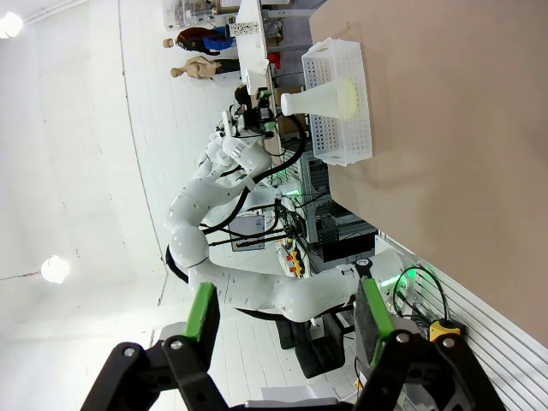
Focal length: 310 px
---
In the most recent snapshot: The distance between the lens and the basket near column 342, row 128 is 63.8cm.
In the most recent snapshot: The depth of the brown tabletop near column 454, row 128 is 40.6cm.
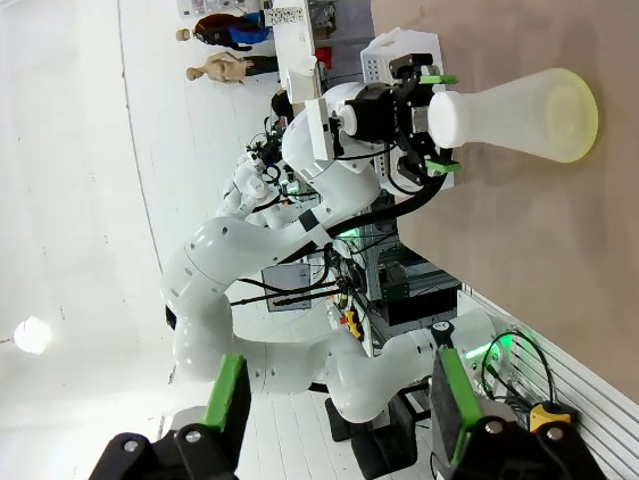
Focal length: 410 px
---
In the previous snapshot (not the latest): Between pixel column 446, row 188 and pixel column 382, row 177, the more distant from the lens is pixel column 382, row 177.
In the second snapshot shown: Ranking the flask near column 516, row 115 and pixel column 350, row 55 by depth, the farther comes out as pixel column 350, row 55.
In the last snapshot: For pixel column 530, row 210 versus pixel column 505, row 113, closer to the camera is pixel column 505, row 113.
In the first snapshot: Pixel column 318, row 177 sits 198.4cm from the camera.
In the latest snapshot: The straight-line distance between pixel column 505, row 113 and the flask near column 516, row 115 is 1.1cm.
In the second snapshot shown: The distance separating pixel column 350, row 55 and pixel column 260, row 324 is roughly 277.8cm.
